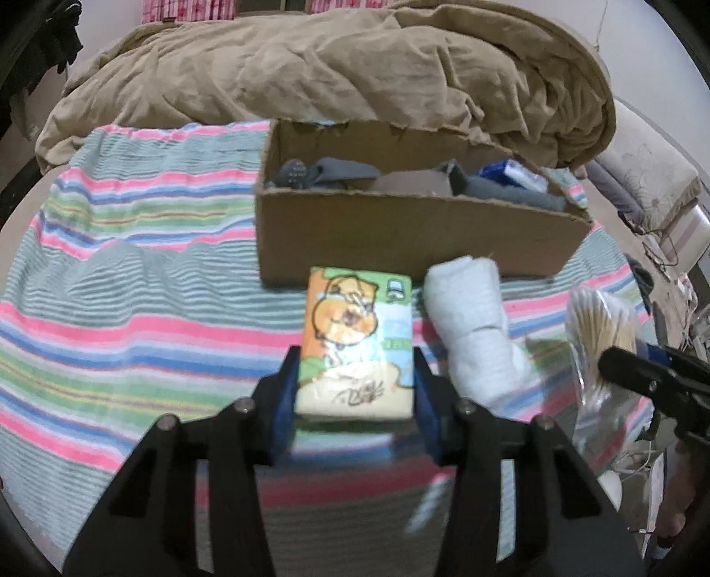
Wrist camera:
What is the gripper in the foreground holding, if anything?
A small packet with a cartoon print
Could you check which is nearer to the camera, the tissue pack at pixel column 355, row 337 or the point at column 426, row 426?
the point at column 426, row 426
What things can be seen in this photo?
Cardboard box, cartoon packet, rolled white cloth, bag of cotton swabs, striped cloth, tan blanket
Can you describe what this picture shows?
A black gripper is in front of a striped cloth on which an open cardboard box and several small items sit, with a bunched-up tan blanket behind.
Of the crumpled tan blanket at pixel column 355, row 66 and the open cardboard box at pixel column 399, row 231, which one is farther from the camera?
the crumpled tan blanket
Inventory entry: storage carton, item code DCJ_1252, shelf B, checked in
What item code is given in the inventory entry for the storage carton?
The item code is DCJ_1252.
